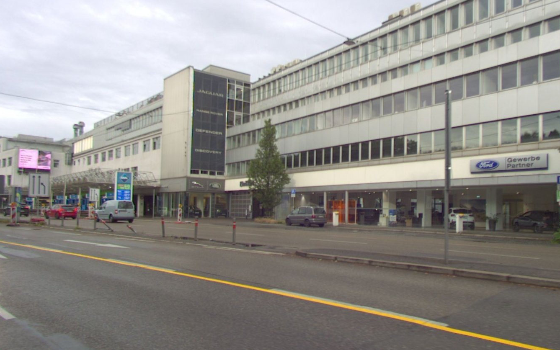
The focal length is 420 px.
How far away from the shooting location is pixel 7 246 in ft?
48.9

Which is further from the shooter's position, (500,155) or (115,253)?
(500,155)

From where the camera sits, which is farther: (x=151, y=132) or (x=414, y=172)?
(x=151, y=132)

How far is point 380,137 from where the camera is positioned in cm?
3429

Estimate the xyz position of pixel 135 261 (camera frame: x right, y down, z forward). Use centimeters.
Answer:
(-367, 216, 1083)

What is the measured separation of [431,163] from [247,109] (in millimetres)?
34088

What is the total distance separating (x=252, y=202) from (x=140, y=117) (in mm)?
27149

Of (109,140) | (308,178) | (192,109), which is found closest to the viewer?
(308,178)

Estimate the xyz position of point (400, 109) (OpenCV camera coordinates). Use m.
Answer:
(10.94, -5.71, 37.48)

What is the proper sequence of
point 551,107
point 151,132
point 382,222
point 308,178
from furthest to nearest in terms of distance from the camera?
point 151,132 > point 308,178 > point 382,222 > point 551,107

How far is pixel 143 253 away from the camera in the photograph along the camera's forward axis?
12557mm

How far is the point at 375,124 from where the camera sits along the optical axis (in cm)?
3494

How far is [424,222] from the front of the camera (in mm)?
34623

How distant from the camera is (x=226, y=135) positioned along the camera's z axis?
187 ft

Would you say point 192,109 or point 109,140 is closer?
point 192,109

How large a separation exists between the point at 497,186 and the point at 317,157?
21085 millimetres

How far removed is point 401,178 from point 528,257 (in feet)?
68.7

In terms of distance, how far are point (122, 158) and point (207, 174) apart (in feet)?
82.3

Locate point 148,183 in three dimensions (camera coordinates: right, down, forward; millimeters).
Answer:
(-18639, 1216, 60723)

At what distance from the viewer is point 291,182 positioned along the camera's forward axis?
44222mm

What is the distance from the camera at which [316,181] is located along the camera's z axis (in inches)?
1608

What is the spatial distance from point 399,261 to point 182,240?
1004cm

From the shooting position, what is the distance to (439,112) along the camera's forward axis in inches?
1179
